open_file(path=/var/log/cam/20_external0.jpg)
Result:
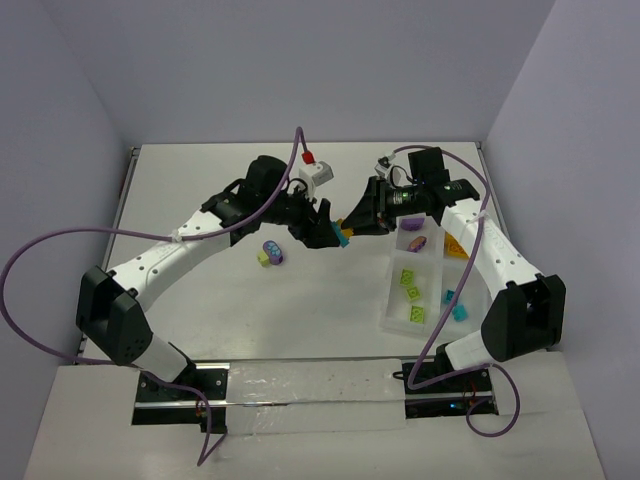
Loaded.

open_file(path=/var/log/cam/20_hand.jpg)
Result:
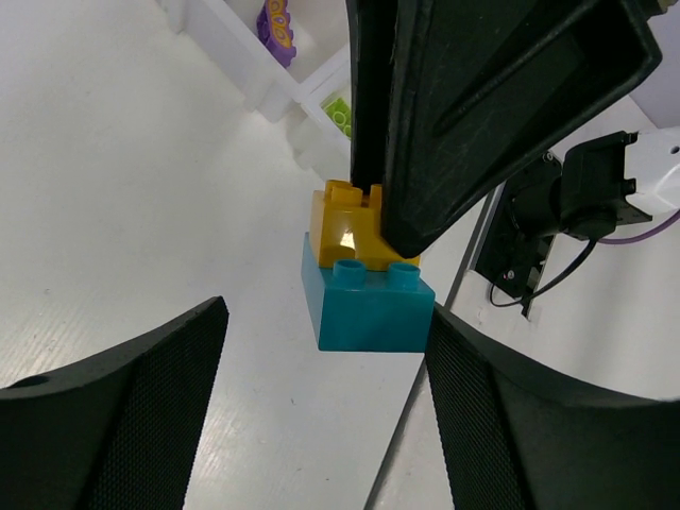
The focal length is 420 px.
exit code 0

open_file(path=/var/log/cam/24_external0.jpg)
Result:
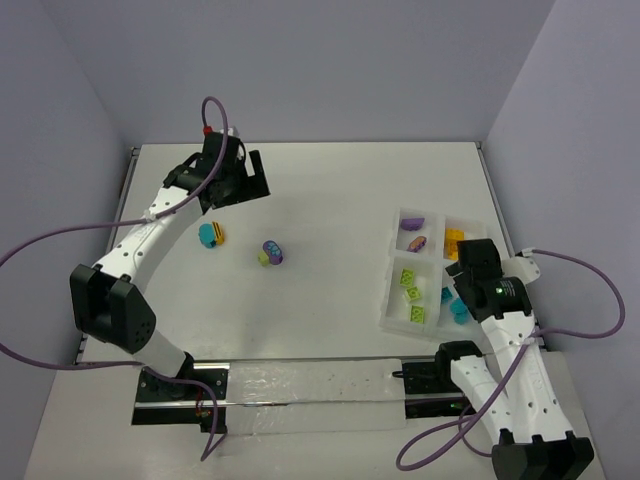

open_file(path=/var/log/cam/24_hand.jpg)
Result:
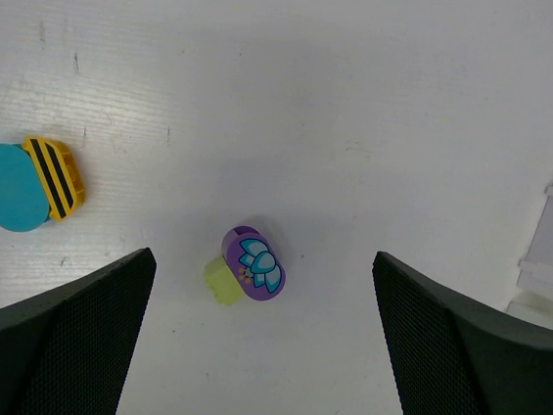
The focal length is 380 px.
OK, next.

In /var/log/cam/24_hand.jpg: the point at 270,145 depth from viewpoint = 34.3 cm
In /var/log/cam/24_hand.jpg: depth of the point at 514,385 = 6.1 cm
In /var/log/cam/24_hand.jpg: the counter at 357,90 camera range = 35.7 cm
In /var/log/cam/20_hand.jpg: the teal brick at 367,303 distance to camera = 10.7 cm
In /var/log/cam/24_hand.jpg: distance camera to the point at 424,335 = 9.9 cm
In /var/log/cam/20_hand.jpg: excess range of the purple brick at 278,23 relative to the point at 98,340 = 5.5 cm
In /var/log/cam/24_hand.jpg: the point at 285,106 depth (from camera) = 34.1 cm
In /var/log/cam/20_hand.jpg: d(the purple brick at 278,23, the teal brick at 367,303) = 34.1 cm
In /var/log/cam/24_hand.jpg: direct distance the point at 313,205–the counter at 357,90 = 11.4 cm
